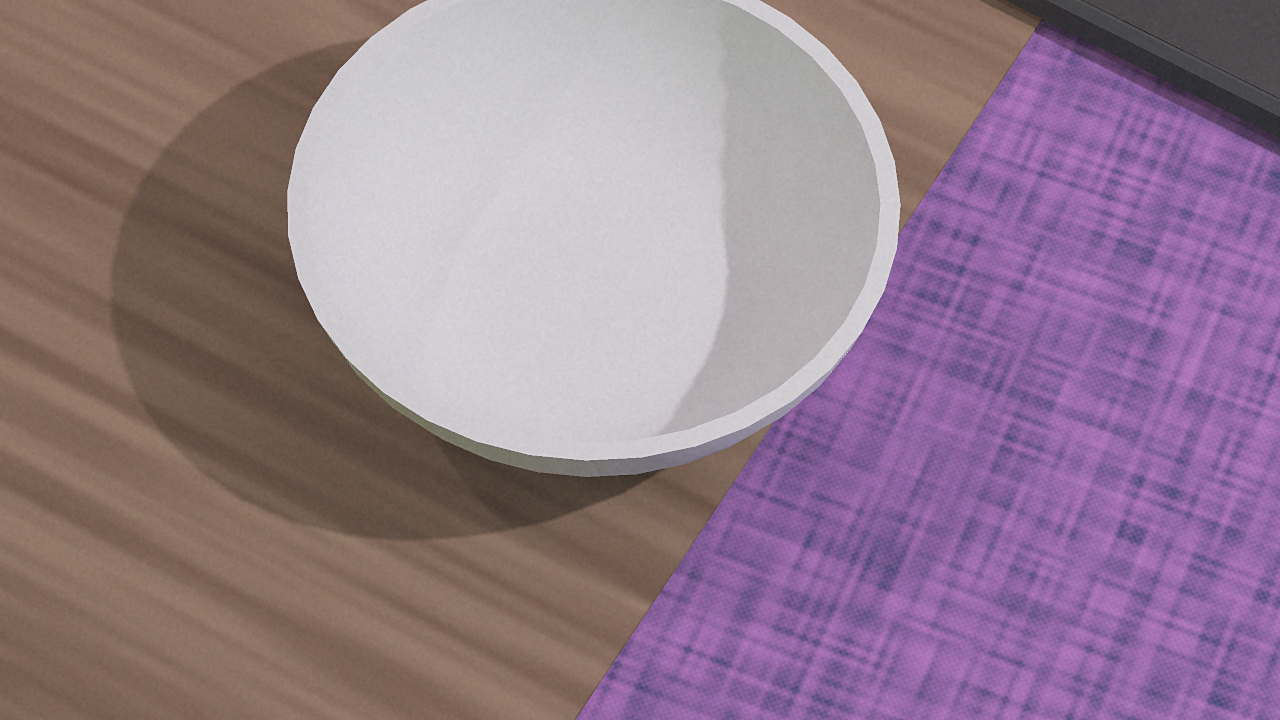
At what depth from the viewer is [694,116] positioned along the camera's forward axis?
55.4cm

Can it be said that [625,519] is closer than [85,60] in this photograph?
Yes

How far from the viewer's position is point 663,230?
21.66 inches

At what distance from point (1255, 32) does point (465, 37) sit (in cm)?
12.9

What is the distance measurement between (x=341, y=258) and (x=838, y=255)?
7.6 cm

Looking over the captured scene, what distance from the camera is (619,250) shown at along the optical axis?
0.55 m

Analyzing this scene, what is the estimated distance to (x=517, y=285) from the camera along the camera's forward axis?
54.4cm

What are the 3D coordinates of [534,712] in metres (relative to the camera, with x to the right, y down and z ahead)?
(-0.015, 0.051, 0.508)

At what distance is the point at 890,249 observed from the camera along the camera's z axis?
518mm

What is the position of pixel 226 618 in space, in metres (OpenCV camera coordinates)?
(-0.061, 0.038, 0.516)

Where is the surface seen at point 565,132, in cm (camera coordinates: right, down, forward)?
(-1.2, -3.6, 55.7)

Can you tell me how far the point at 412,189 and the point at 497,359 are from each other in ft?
0.10

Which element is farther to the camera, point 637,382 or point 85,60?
point 85,60

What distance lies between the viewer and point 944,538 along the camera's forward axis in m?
0.53

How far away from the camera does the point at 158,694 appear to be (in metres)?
0.51

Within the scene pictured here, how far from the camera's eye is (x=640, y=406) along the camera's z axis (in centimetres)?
53.2

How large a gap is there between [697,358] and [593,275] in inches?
0.88

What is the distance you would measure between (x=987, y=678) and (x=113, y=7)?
186 millimetres

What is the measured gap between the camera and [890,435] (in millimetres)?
536

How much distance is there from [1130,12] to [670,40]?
0.255 ft
